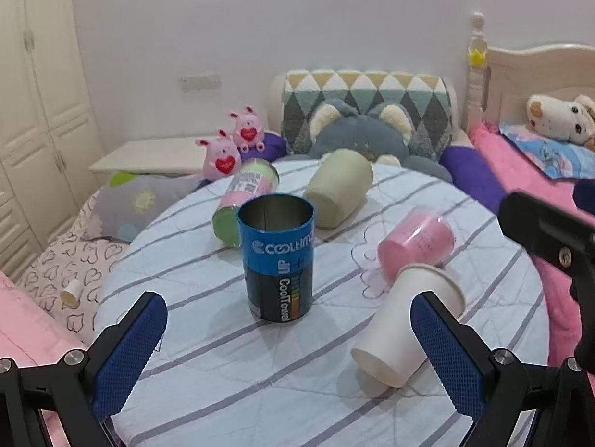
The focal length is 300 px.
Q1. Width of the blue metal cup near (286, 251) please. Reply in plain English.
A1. 0.057 meters, roughly.

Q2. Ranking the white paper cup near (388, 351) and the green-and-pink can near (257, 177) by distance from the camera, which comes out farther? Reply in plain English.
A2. It would be the green-and-pink can.

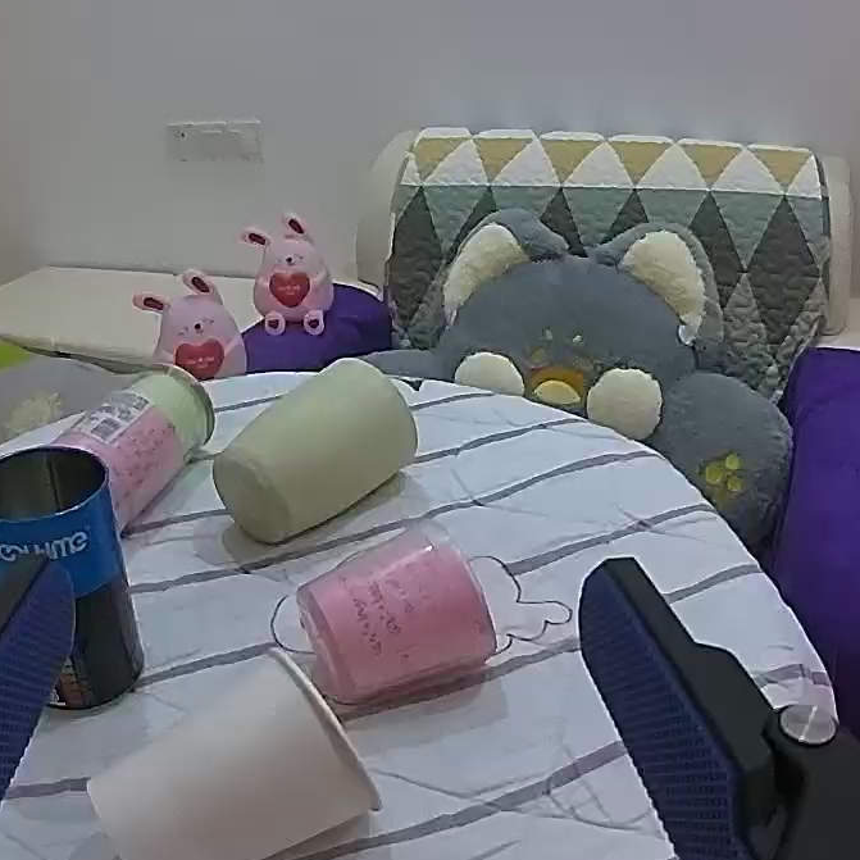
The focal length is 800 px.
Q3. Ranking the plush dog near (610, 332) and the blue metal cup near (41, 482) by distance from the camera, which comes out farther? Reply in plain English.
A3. It would be the plush dog.

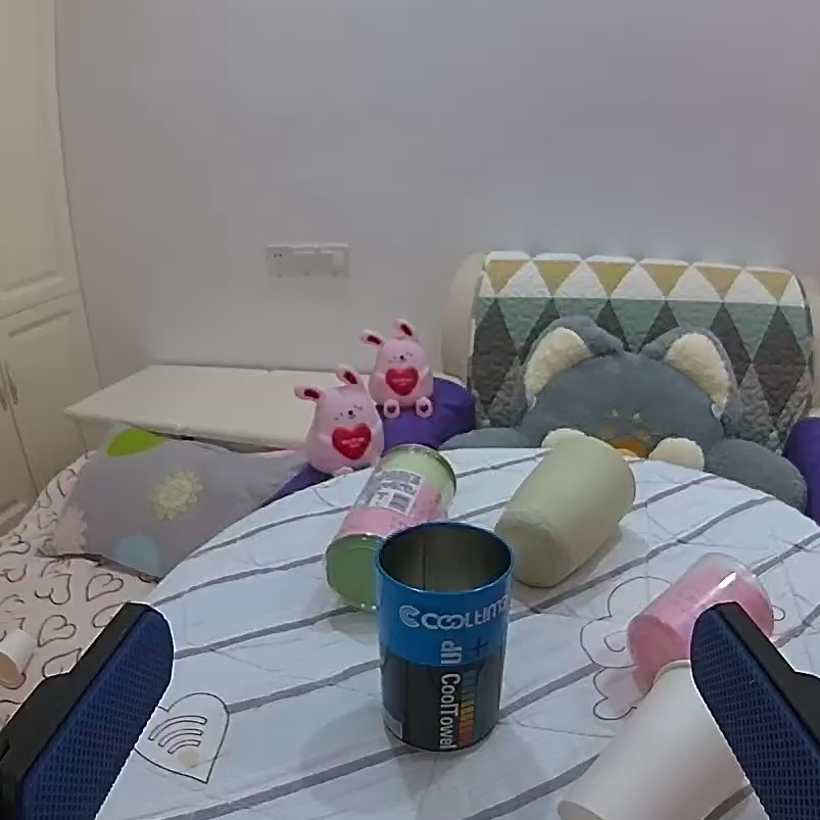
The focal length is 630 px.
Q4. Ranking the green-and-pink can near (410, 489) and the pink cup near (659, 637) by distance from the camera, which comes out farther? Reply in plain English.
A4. It would be the green-and-pink can.

